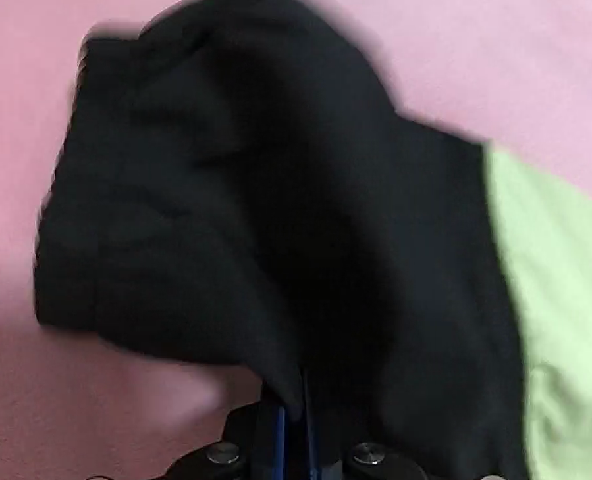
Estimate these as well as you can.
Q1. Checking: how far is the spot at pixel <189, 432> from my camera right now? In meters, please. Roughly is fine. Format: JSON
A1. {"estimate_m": 0.10}

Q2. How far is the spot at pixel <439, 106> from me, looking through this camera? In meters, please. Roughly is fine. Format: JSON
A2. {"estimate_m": 0.17}

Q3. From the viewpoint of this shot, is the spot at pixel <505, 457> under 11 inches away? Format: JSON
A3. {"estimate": true}

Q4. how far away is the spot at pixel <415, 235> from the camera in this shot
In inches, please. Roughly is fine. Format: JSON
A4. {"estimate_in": 5}

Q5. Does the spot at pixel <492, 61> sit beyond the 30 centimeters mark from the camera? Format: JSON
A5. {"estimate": false}

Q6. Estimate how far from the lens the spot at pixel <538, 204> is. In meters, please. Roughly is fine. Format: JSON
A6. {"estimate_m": 0.15}

